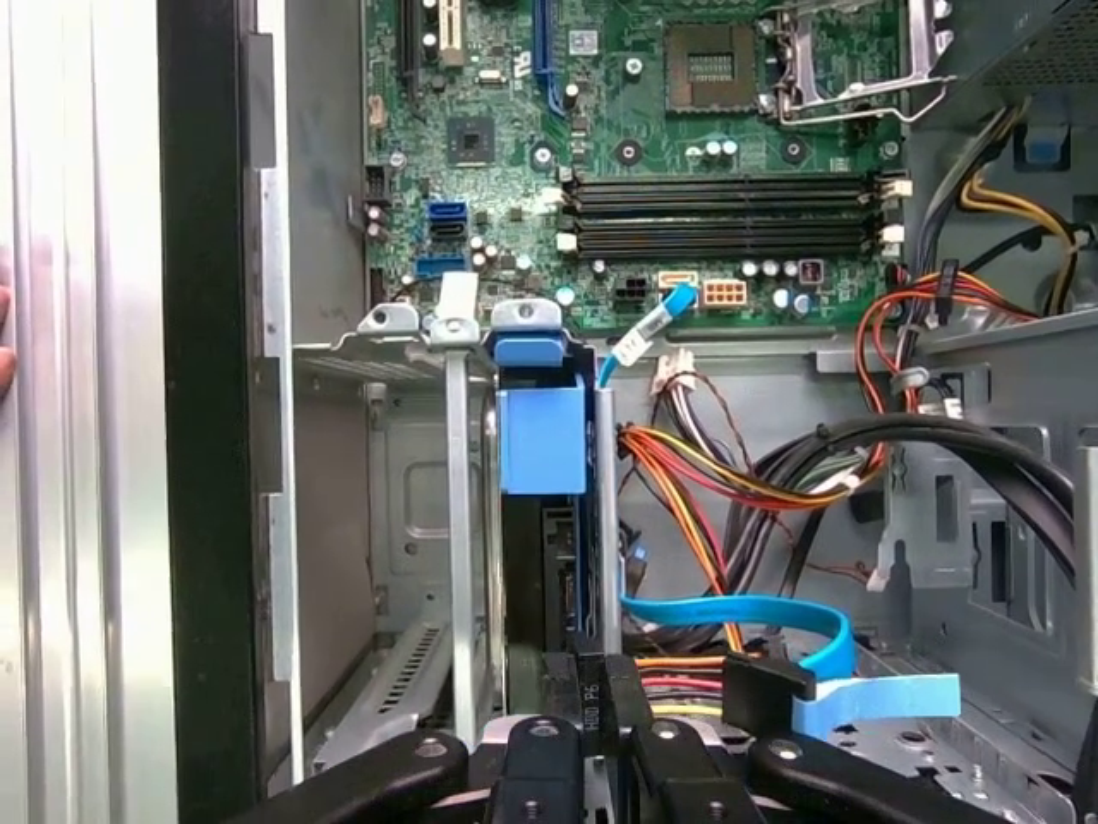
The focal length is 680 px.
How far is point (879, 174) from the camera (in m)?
0.293
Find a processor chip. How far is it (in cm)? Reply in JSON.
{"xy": [711, 55], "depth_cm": 30.7}
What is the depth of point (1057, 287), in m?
0.277
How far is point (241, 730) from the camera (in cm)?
15.3
